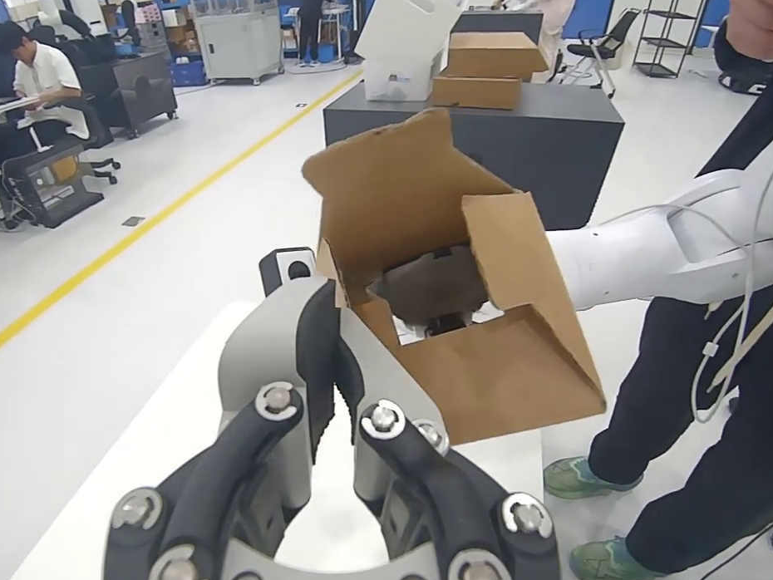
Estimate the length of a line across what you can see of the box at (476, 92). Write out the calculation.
Actual span ~ 21.5 cm
Edges: (432, 89), (519, 95)
Span in the image = sqrt((519 - 432)**2 + (95 - 89)**2) = 87 px
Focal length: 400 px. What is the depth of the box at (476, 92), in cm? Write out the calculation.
Depth = focal length * actual span / span in the image = 400 * 21.5 / 87 = 98.9 cm
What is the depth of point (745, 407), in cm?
58.1
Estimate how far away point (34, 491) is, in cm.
123.3
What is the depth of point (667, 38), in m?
5.054
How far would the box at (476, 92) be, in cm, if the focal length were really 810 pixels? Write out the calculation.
Depth = focal length * actual span / span in the image = 810 * 21.5 / 87 = 200.2 cm
